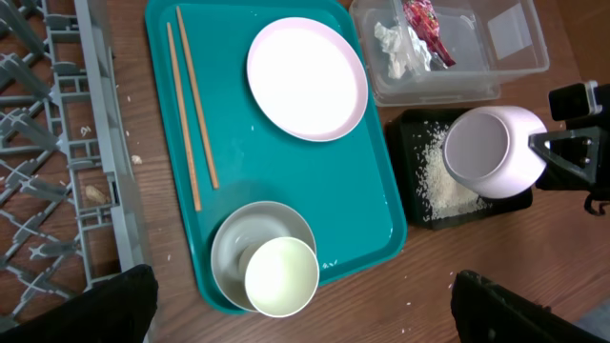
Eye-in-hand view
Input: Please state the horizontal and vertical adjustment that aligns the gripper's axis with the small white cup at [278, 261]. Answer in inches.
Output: left 1.0 in, then down 5.6 in
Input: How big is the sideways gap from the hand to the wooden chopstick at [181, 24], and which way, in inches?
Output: left 6.3 in
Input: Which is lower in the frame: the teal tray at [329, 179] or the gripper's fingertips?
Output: the gripper's fingertips
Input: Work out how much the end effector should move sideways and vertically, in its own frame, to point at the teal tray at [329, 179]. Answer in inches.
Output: right 1.3 in, then down 5.2 in
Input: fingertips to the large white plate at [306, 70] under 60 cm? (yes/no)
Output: yes
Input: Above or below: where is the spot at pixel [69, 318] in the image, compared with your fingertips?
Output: below
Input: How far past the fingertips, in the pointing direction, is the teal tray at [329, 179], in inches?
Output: approximately 12.7 in
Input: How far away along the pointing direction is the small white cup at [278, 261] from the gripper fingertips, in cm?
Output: approximately 16.6 cm
